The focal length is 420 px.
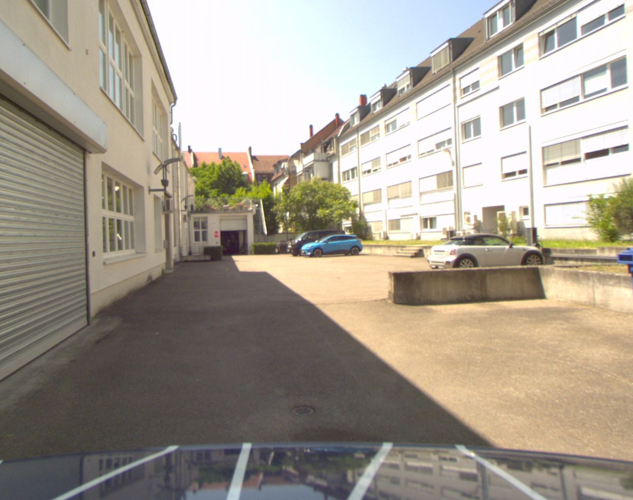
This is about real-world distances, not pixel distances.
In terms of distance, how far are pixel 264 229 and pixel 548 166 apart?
97.7ft

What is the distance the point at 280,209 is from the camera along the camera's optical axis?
142 ft

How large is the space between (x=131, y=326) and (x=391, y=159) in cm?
3494

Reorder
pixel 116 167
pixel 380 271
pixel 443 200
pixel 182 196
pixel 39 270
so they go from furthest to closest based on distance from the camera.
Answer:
1. pixel 443 200
2. pixel 182 196
3. pixel 380 271
4. pixel 116 167
5. pixel 39 270

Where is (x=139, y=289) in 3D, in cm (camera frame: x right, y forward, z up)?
(-533, 1170, -119)

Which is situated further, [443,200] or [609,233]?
[443,200]

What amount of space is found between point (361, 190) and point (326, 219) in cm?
618

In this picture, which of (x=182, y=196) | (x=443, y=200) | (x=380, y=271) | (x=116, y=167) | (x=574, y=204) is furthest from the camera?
(x=443, y=200)

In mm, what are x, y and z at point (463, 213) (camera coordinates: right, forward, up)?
(9593, 30483, 2562)

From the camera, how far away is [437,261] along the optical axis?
15.4m

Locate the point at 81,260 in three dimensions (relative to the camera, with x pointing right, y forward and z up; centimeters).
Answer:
(-419, 677, -19)

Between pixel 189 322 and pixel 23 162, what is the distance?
405cm

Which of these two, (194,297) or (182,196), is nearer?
(194,297)

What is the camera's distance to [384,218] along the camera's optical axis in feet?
135

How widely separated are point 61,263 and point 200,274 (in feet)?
38.1

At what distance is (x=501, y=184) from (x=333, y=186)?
68.4ft

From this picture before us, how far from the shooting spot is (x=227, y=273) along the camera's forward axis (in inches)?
729

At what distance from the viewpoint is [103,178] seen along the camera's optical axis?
920 cm

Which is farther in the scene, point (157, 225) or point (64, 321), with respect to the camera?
point (157, 225)

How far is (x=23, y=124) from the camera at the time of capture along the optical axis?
15.3ft

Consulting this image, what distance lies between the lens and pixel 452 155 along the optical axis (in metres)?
31.4

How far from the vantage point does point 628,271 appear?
463cm

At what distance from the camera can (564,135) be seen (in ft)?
76.0
